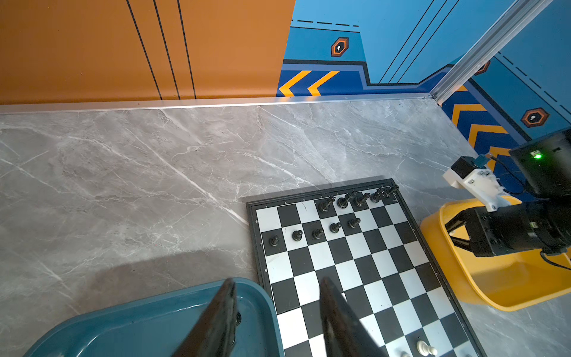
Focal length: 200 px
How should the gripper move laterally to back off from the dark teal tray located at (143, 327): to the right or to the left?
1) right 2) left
1
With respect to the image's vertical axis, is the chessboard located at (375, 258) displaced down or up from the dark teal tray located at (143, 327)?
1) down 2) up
2
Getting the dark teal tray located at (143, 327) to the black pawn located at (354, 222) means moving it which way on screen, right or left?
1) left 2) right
2
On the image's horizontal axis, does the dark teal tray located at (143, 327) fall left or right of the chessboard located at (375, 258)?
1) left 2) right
1
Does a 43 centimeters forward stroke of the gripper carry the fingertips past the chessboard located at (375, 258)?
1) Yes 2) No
1
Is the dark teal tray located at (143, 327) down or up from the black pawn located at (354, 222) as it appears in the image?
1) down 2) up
1
